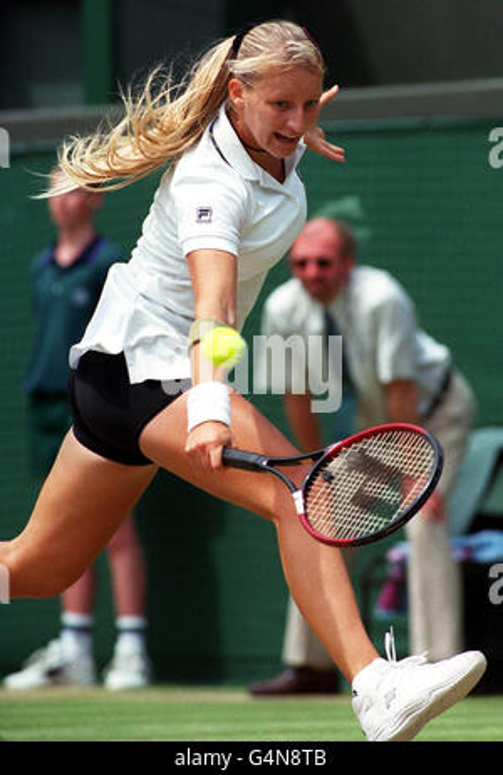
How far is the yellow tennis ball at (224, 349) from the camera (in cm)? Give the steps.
Edges: (201, 346), (246, 346)
Physical span ≈ 8.6 cm
Apparent span = 246 − 201 = 45 px
Focal length ≈ 3420 px
Distance = focal length × physical span ÷ apparent span = 3420 × 8.6 ÷ 45 = 653.6 cm
